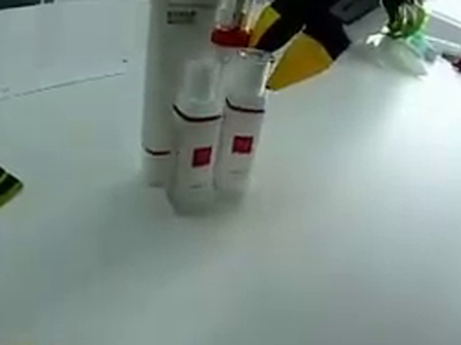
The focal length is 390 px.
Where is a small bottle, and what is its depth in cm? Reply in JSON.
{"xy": [199, 101], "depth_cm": 24.8}
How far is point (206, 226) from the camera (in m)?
0.288
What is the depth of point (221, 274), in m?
0.252
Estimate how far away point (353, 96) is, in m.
0.634
